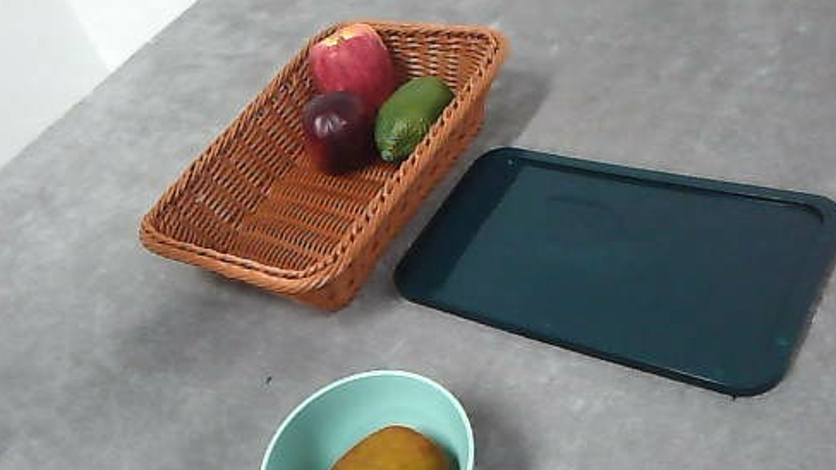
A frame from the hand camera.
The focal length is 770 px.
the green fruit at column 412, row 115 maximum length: 8 cm
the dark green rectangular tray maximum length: 27 cm
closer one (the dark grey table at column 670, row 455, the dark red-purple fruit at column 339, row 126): The dark grey table
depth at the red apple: 64 cm
